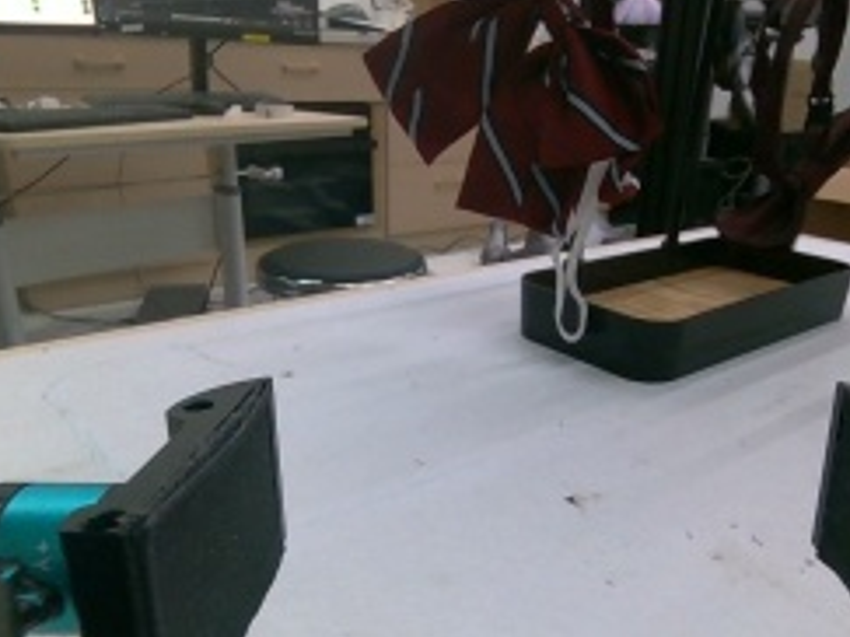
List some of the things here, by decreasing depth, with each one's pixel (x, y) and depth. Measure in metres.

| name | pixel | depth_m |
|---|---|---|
| wooden drawer cabinet | [421, 197] | 3.145 |
| wooden drawer cabinet | [285, 71] | 2.571 |
| computer keyboard | [201, 103] | 1.692 |
| black round stool | [302, 267] | 1.357 |

